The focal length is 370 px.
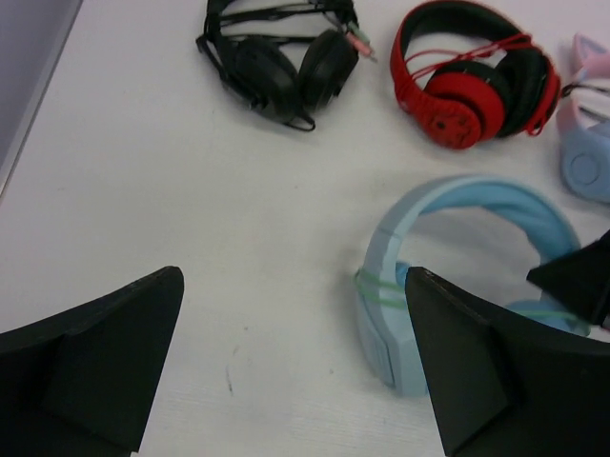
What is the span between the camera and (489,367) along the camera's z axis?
8.1 cm

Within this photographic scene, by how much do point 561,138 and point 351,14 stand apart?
0.27 metres

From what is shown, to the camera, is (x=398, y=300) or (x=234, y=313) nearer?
(x=398, y=300)

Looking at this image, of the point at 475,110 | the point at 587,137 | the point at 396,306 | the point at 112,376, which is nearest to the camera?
the point at 112,376

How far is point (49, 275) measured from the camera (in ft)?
1.15

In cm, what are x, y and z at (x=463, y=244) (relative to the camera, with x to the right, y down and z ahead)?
(16.6, 1.2, 39.6)

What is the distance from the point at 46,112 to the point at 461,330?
17.89 inches

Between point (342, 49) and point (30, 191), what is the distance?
0.34 m

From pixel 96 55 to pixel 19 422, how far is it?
0.45 meters

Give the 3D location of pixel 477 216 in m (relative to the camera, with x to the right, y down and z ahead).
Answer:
(0.186, -0.018, 0.404)

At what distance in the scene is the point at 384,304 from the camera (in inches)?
11.38

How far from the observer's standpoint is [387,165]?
408 millimetres

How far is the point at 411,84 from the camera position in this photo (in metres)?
0.38

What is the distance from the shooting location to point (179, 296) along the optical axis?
0.15 meters

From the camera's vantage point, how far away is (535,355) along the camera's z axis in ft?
0.21

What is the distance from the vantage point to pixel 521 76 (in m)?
0.36

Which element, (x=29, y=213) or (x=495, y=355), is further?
(x=29, y=213)

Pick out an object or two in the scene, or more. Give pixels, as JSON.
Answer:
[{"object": "thin green cable", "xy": [376, 283]}]
